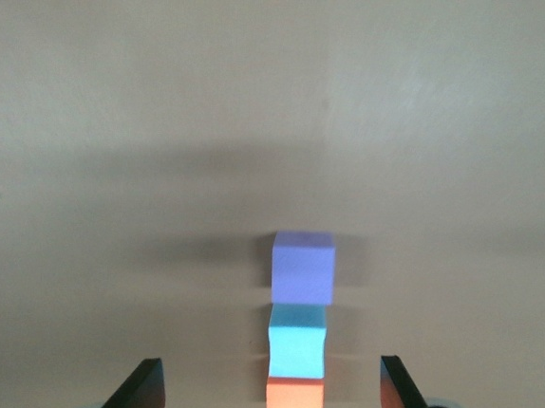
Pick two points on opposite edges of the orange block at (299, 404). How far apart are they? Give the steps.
Physical span ≈ 6.2 cm
Opposite edges: (267, 403), (323, 405)
Span in the image = √((323 − 267)² + (405 − 403)²) = 56 px
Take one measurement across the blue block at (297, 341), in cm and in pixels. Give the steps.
Physical span ≈ 5.8 cm
Opposite edges: (270, 341), (324, 341)
Span in the image = 324 − 270 = 54 px
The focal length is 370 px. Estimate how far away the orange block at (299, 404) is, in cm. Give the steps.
Distance from the camera = focal length × physical span / span in the image = 370 × 6.2 / 56 = 41.0 cm
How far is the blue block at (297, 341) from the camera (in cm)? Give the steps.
Distance from the camera = focal length × physical span / span in the image = 370 × 5.8 / 54 = 39.7 cm
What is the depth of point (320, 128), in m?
0.387
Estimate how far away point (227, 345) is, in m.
0.461
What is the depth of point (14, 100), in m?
0.390
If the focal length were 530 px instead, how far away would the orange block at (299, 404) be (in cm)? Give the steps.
Distance from the camera = focal length × physical span / span in the image = 530 × 6.2 / 56 = 58.7 cm
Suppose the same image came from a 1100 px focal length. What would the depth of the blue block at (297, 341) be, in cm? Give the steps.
Distance from the camera = focal length × physical span / span in the image = 1100 × 5.8 / 54 = 118.1 cm
